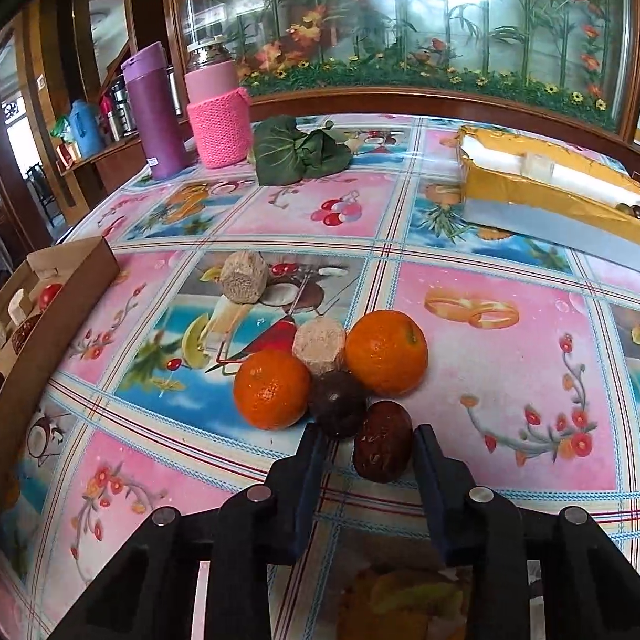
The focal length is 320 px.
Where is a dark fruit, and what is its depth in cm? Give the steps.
Location: (337, 394)
Edge pixels: (337, 370), (337, 438)
Span in the image = 438 − 370 = 68 px
Physical span ≈ 2.6 cm
Depth = focal length × physical span / span in the image = 320 × 2.6 / 68 = 12.2 cm
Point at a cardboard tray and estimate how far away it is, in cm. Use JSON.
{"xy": [573, 209], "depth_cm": 17.9}
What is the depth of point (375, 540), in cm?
10.4
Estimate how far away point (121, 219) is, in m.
0.293
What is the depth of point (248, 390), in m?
0.118
